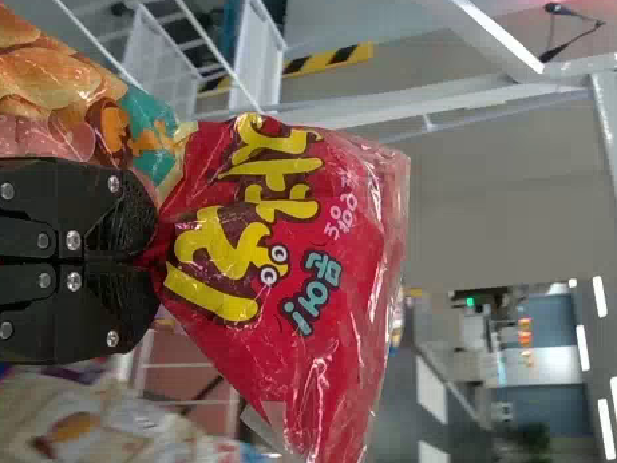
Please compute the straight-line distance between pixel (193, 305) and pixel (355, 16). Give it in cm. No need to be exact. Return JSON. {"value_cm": 203}
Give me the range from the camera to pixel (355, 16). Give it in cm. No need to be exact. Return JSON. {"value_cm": 200}
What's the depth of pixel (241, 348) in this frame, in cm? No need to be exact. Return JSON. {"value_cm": 15}
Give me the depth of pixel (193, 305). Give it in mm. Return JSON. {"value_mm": 150}
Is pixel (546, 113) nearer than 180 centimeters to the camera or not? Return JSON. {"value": true}
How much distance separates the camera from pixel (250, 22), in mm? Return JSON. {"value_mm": 1779}
